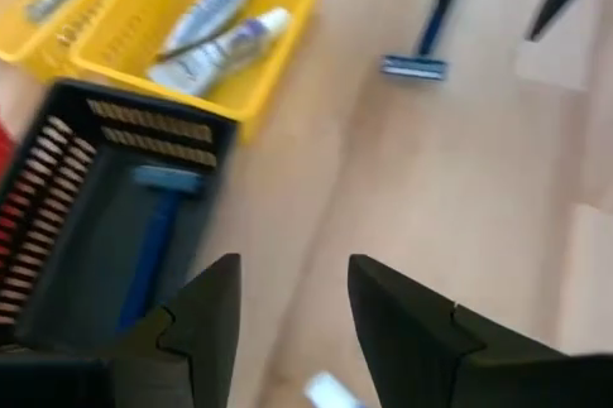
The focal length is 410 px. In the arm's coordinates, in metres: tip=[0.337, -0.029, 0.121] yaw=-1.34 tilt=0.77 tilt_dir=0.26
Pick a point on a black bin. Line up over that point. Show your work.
Black bin: pixel (92, 238)
Going straight down, the gripper lands at: (286, 333)
Gap right in the picture ≈ -0.116 m
Gap up in the picture ≈ 0.055 m
Picture right, in the arm's axes = (cos(yaw), sin(yaw)) = (cos(-1.34), sin(-1.34)) = (0.229, -0.973)
Picture up, in the arm's axes = (-sin(yaw), cos(yaw)) = (0.973, 0.229)
Move = gap right × picture right + gap up × picture up = -0.116 × (0.229, -0.973) + 0.055 × (0.973, 0.229) = (0.027, 0.125) m
Target = tip + move = (0.337, -0.029) + (0.027, 0.125) = (0.364, 0.096) m
Length of the move = √(0.027² + 0.125²) = 0.128 m
Lined up before moving (within 0.02 m)? 0.128 ≥ 0.02, so no
